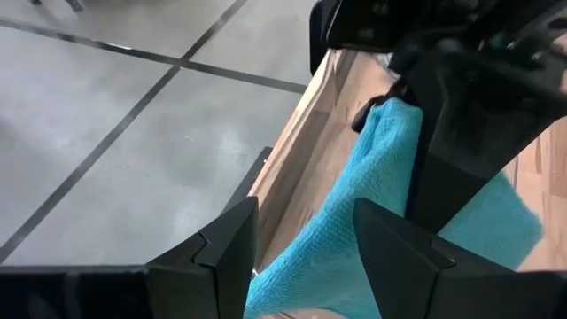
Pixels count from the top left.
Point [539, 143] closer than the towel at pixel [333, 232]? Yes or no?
no

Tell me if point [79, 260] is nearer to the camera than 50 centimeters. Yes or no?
no

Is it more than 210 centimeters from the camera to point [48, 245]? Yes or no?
no

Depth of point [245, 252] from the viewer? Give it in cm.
Maybe 8.4 centimeters.

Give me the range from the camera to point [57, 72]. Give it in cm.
206.7 centimeters, roughly.

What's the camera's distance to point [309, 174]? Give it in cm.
Roughly 31.6 centimeters.

